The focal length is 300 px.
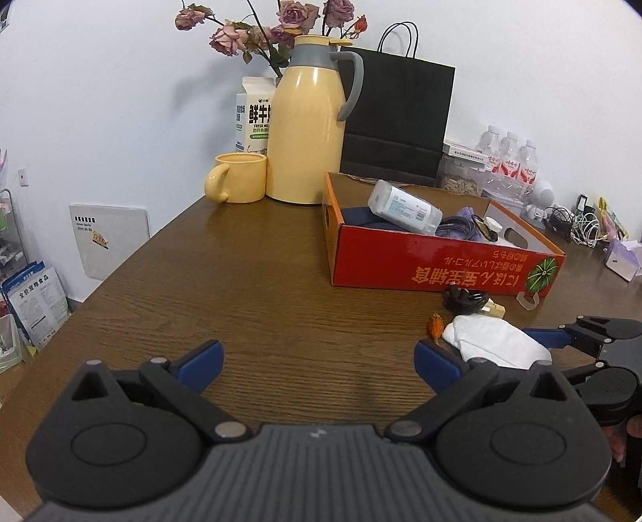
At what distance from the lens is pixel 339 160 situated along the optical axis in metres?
0.531

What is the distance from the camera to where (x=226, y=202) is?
0.510 m

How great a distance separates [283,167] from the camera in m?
0.503

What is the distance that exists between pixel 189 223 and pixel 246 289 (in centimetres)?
19.6

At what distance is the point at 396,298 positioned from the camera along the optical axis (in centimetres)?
31.3

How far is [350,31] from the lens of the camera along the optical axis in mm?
404

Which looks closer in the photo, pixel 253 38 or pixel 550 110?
pixel 253 38

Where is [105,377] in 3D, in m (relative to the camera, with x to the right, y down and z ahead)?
(-0.066, 0.034, 0.070)

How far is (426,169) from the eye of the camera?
612 millimetres

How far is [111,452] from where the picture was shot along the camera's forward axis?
0.042 metres

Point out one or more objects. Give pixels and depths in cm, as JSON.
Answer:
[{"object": "jug", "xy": [309, 133], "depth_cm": 47.0}, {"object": "mug", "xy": [238, 176], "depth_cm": 48.6}, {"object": "table", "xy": [249, 281], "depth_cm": 31.4}]

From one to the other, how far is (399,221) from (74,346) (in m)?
0.375

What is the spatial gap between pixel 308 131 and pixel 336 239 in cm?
26.8

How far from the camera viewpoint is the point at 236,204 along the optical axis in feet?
1.660

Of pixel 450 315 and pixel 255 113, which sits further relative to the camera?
pixel 255 113

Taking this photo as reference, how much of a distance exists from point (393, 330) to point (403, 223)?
0.473ft

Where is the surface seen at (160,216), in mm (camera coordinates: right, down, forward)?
(-510, -165, 858)
